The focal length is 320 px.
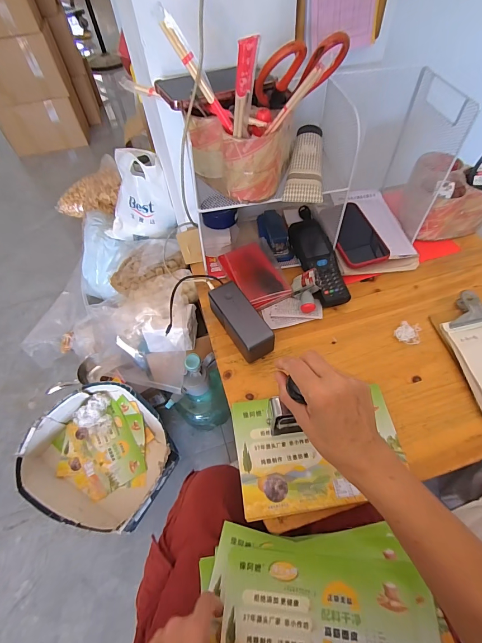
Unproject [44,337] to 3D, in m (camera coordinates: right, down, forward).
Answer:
(-0.685, 0.057, 1.118)

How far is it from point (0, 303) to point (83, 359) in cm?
47.2

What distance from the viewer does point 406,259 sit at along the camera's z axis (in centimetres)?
56.9

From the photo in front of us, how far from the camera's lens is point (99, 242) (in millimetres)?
1054

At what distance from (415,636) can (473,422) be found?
0.841 ft

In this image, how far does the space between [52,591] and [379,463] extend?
902mm

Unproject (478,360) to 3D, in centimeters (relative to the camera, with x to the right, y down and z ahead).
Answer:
(34.8, 5.8, 47.0)

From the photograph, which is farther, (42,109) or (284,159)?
(42,109)

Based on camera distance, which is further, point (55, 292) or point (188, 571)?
point (55, 292)

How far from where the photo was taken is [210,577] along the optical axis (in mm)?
388

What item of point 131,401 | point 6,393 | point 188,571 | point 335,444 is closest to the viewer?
point 335,444

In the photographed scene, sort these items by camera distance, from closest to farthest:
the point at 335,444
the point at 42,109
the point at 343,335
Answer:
1. the point at 335,444
2. the point at 343,335
3. the point at 42,109

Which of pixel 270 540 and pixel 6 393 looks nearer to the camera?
pixel 270 540

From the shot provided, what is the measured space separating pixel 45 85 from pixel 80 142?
0.277 m

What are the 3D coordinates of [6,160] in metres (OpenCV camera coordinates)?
(-1.403, -0.965, 1.918)

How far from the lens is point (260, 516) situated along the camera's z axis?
0.383m

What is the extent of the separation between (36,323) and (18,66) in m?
1.214

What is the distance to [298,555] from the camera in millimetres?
390

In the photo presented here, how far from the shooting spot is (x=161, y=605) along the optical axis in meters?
0.386

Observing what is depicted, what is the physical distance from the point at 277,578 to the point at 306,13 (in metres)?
0.740

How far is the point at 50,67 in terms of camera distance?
1.429 metres

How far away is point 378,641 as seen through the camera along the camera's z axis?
1.122 feet

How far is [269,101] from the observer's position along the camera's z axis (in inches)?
16.79
